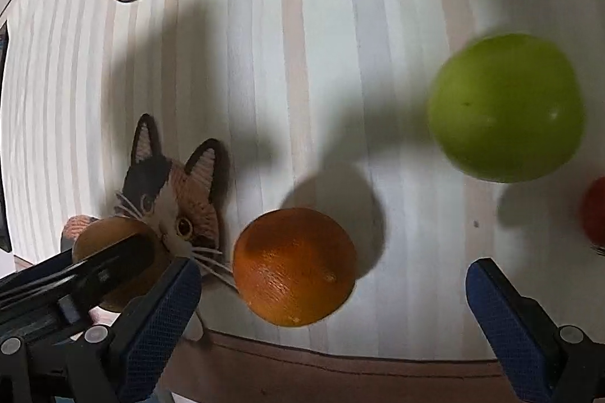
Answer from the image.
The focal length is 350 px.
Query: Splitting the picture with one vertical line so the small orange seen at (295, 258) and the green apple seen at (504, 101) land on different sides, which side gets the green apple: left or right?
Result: right
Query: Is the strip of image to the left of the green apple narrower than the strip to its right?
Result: no
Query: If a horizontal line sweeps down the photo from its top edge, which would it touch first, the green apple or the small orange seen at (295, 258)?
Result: the green apple
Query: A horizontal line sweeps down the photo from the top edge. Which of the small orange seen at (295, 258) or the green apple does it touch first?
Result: the green apple
